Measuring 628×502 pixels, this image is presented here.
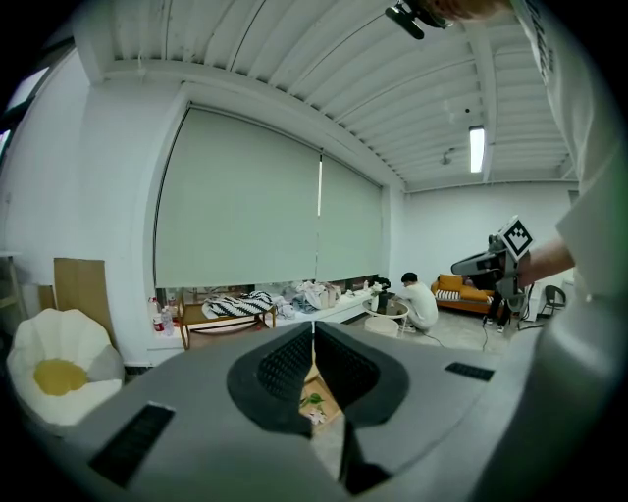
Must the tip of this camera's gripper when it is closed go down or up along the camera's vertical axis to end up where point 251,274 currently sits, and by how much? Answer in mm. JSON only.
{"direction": "down", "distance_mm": 176}

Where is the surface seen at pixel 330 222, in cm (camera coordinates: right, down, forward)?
(22.7, -41.5, 205.8)

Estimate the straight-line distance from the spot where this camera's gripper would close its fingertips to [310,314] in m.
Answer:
1.710

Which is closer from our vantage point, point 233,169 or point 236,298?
point 236,298

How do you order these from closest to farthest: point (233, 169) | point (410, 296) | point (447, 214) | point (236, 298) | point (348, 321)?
1. point (236, 298)
2. point (233, 169)
3. point (410, 296)
4. point (348, 321)
5. point (447, 214)

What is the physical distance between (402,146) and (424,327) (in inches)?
114.43

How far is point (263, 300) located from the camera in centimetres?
103.9

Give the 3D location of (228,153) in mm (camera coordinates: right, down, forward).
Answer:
(-850, -974, 1193)

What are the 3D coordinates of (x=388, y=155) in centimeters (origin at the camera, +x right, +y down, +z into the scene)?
(136.2, -177.5, 229.2)

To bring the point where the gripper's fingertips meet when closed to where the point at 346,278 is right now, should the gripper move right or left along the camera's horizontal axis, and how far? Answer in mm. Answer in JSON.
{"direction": "right", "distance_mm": 522}

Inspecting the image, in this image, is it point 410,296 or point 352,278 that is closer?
point 410,296

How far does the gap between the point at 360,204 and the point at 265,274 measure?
6.489 ft

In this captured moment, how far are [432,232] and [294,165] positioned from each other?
135.65 inches

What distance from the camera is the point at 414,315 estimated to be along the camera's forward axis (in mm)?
1842

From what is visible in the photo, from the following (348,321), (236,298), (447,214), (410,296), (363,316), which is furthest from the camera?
(447,214)

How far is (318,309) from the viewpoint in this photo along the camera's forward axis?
1746 millimetres

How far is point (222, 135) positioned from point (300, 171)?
3.197ft

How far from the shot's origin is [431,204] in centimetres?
303.2

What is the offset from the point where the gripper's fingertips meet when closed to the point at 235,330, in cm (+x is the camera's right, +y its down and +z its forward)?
(-66.8, 62.0, 97.5)

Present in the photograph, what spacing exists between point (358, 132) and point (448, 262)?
331.6cm

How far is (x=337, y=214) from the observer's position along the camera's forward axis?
7.029 feet

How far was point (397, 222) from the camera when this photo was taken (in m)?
3.117

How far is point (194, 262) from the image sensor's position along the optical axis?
1.105 m

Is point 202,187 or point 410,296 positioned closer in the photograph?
point 202,187

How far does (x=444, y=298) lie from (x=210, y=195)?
3.923 meters

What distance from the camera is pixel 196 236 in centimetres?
110.9

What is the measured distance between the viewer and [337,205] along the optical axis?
2.134m
